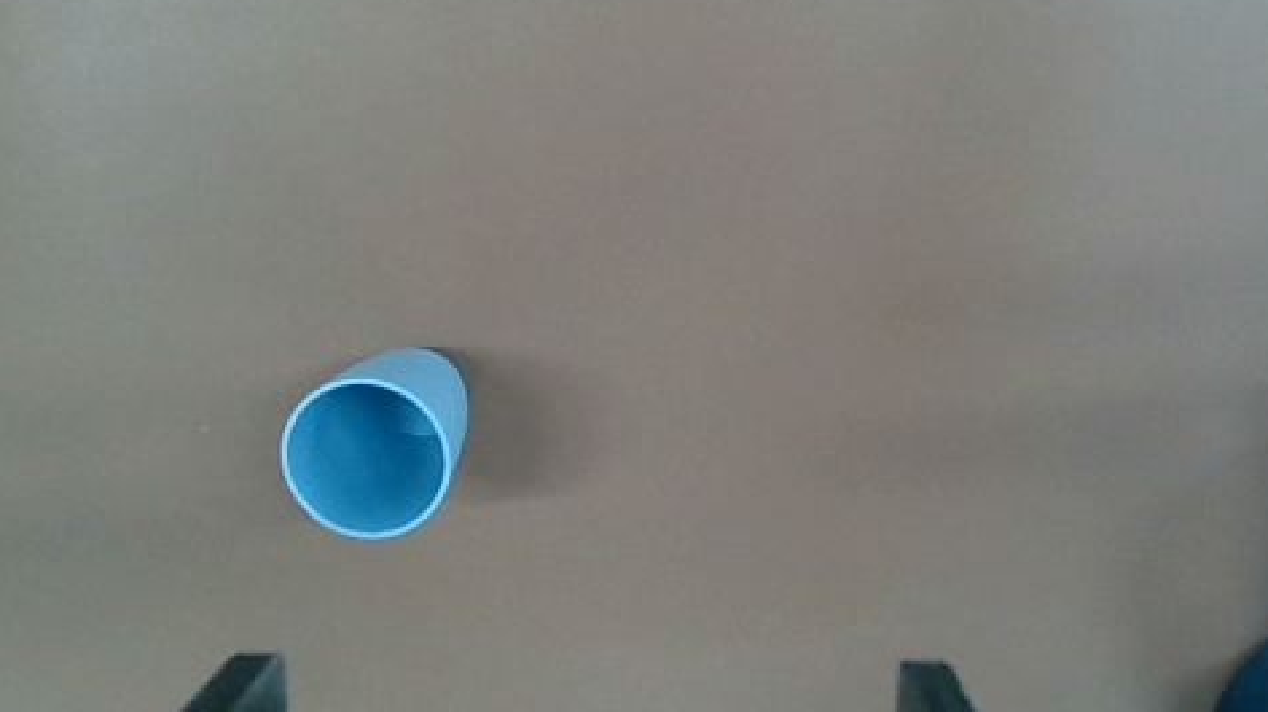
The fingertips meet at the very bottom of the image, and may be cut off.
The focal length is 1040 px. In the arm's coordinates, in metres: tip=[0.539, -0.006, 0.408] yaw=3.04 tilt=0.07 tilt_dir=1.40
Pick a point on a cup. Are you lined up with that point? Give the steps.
Cup: pixel (374, 439)
Where the gripper would land: (645, 283)
Error right in the picture ≈ -0.145 m
Error up in the picture ≈ -0.077 m
Picture right, in the arm's axes = (cos(yaw), sin(yaw)) = (cos(3.04), sin(3.04)) = (-0.995, 0.101)
Picture up, in the arm's axes = (-sin(yaw), cos(yaw)) = (-0.101, -0.995)
Move = error right * picture right + error up * picture up = -0.145 * (-0.995, 0.101) + (-0.077) * (-0.101, -0.995) = (0.152, 0.062) m
New position = tip + move = (0.539, -0.006) + (0.152, 0.062) = (0.691, 0.056) m
Length of the move = sqrt(0.152^2 + 0.062^2) = 0.164 m
Lined up (within 0.02 m)? 0.164 >= 0.02, so no
